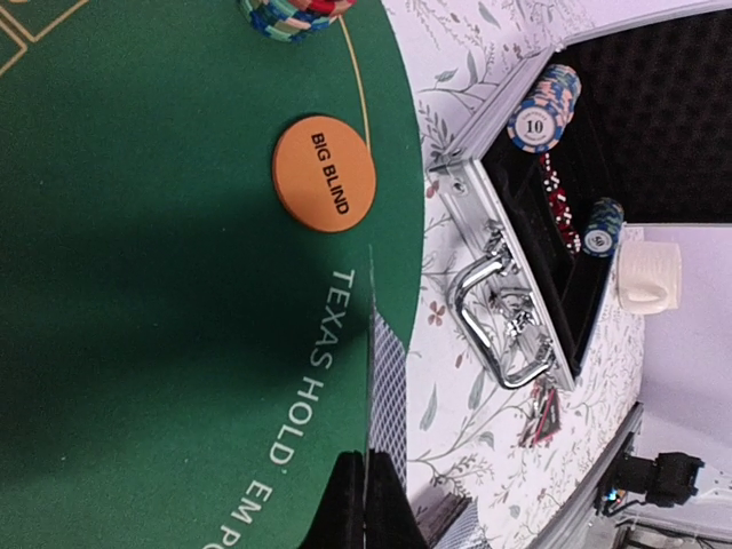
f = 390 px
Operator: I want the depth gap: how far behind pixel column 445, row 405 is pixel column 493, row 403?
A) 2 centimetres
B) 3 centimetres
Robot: B)
